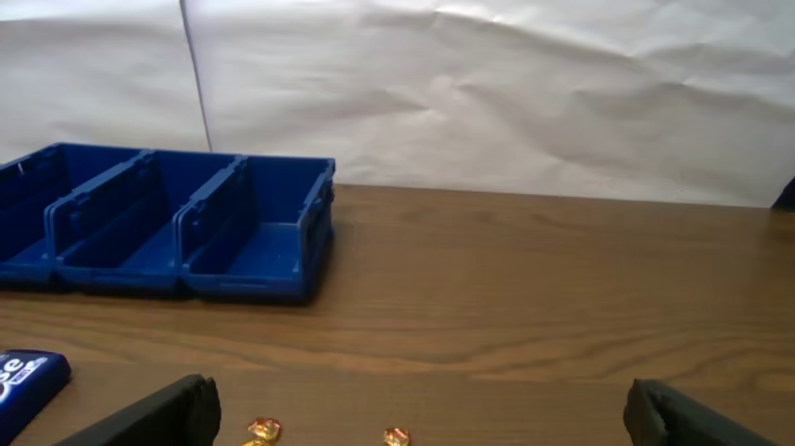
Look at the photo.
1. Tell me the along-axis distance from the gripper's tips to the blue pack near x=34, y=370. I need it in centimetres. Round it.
~12 centimetres
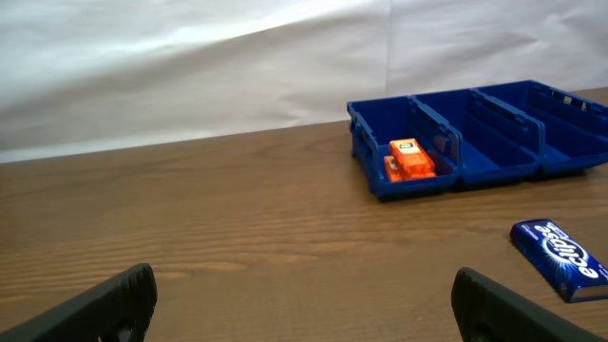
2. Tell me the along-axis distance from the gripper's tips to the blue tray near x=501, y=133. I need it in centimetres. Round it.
~34 centimetres
